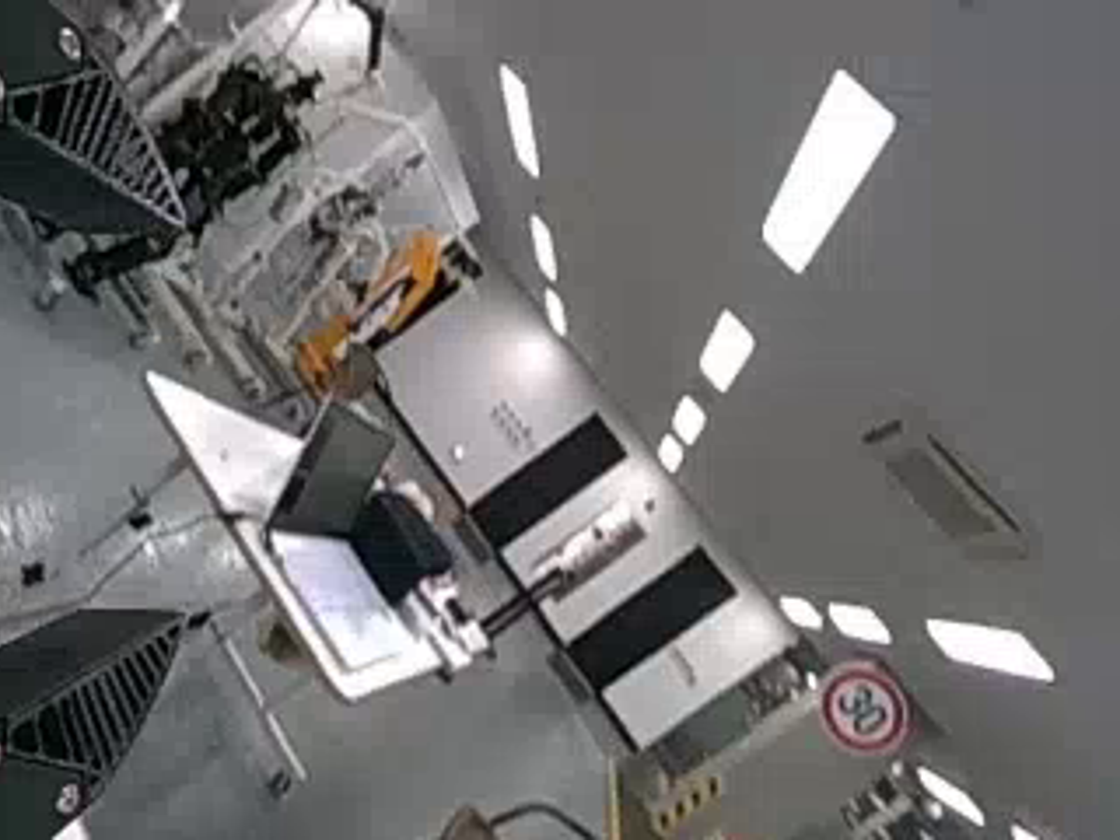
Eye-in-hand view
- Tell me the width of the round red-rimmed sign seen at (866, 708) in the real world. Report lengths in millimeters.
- About 462 millimeters.
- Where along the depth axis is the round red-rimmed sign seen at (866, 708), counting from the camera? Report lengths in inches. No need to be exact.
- I'd estimate 165 inches.
